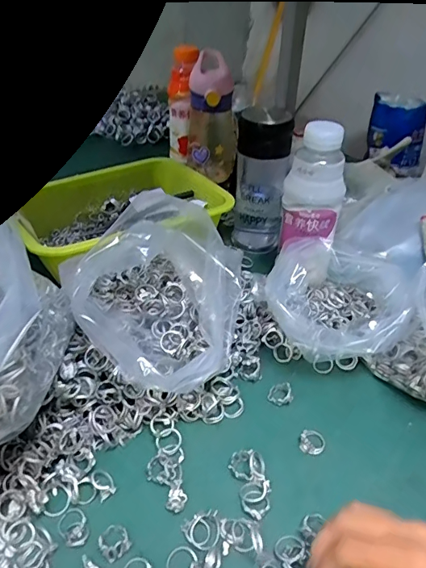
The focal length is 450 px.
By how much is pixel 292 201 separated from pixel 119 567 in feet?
1.224

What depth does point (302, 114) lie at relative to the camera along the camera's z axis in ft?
8.488

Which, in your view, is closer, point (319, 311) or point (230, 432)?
point (230, 432)

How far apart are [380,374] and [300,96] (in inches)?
92.92

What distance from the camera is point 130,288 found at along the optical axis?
42.9 cm

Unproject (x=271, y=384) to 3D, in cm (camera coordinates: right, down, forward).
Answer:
(5.7, 9.8, 44.2)

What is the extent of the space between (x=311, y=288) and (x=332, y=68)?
6.626 ft

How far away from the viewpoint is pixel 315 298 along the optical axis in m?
0.504

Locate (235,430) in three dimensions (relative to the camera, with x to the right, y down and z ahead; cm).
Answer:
(2.0, 13.1, 40.5)

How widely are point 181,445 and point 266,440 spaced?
7.5 cm

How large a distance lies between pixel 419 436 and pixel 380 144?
1809 millimetres

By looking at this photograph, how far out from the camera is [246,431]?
1.325 feet

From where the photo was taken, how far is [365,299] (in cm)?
51.9

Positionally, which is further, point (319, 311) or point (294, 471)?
point (319, 311)

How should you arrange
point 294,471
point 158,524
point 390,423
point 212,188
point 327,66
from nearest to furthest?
1. point 158,524
2. point 294,471
3. point 390,423
4. point 212,188
5. point 327,66

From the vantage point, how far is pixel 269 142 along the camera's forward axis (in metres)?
0.534

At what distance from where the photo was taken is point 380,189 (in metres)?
0.721

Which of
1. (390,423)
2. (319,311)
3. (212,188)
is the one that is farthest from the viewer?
(212,188)

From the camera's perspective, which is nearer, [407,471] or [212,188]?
[407,471]

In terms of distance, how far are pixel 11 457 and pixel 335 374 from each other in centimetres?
30.3

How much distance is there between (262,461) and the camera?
14.79 inches

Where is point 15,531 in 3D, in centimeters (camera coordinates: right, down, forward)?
(-14.3, 18.0, 32.8)

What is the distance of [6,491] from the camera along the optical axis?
0.337 m
